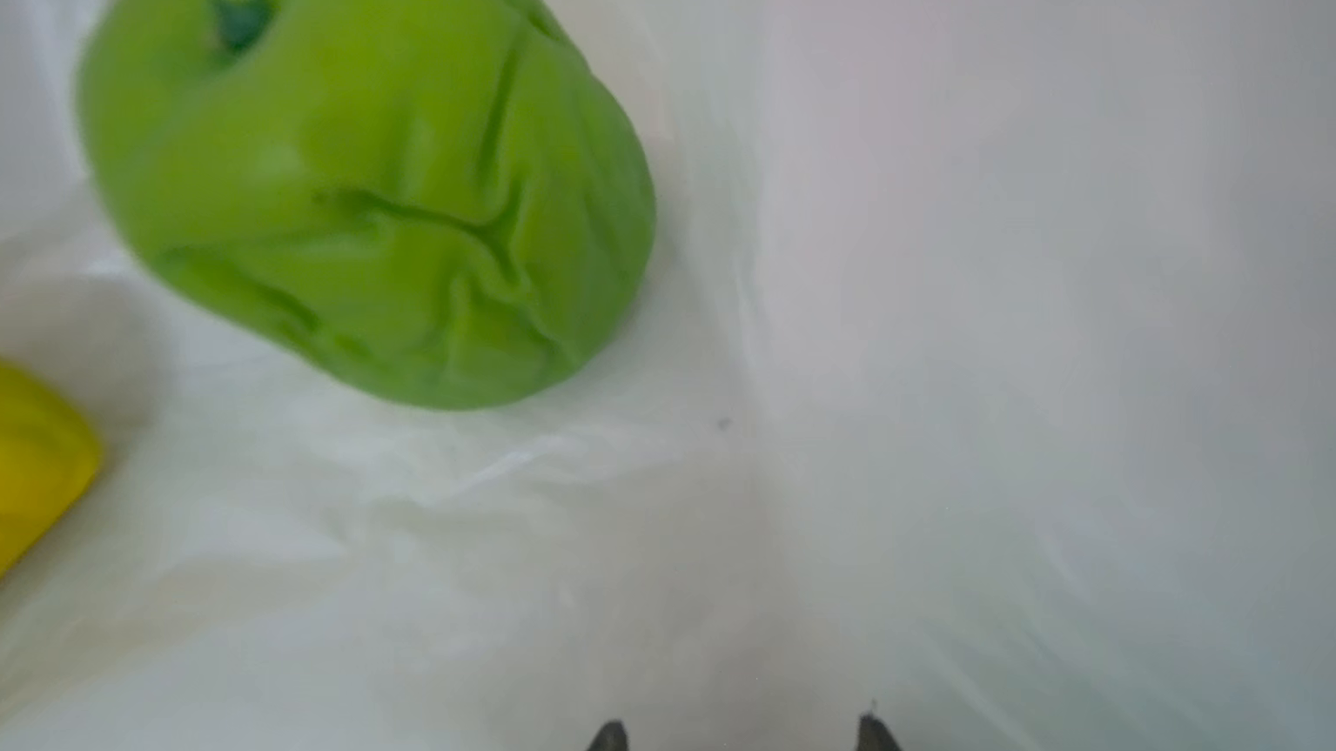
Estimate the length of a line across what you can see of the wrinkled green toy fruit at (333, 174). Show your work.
True size ~ 6.9 cm
Edge pixels: (173, 288), (554, 18)
Size in the image = sqrt((554 - 173)**2 + (288 - 18)**2) = 467 px
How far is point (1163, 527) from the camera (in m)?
0.119
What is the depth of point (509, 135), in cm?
8.6
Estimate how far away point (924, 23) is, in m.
0.154
